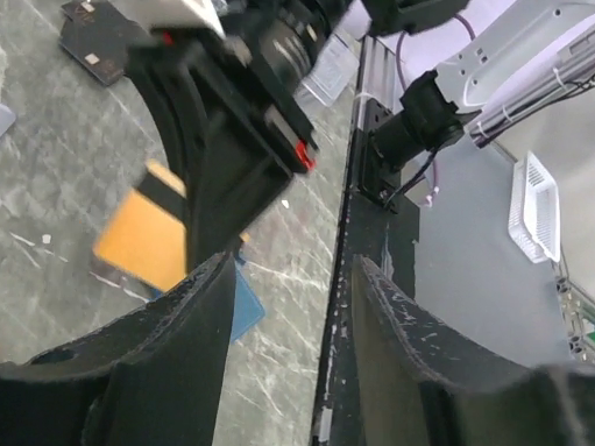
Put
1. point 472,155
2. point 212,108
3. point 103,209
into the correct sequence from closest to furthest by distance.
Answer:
point 212,108, point 103,209, point 472,155

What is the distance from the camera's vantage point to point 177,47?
0.769ft

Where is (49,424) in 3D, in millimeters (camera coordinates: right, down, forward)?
(-28, 23, 59)

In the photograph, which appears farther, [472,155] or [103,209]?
[472,155]

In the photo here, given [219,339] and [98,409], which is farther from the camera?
[219,339]

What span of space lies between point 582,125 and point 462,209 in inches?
23.23

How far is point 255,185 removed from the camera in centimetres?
29.2

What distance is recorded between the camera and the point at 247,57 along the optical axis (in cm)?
23.6

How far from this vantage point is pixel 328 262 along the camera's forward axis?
1.773 ft

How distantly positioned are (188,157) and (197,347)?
0.15 metres

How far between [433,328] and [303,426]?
372 mm

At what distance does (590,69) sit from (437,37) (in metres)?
0.27

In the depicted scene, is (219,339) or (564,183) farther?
(564,183)

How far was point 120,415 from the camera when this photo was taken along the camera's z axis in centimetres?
8.0

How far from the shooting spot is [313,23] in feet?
0.90

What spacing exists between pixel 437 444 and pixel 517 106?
96.8 cm

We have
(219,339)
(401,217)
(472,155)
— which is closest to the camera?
(219,339)

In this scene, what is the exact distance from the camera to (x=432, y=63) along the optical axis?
902 mm

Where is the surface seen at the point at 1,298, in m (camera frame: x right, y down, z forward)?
(-0.189, 0.048, 0.327)

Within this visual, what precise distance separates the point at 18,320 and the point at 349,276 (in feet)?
1.07

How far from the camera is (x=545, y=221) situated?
35.95 inches

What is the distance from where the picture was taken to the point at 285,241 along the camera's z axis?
1.686 feet

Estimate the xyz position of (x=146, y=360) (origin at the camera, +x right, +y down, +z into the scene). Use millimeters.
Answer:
(-27, 24, 91)
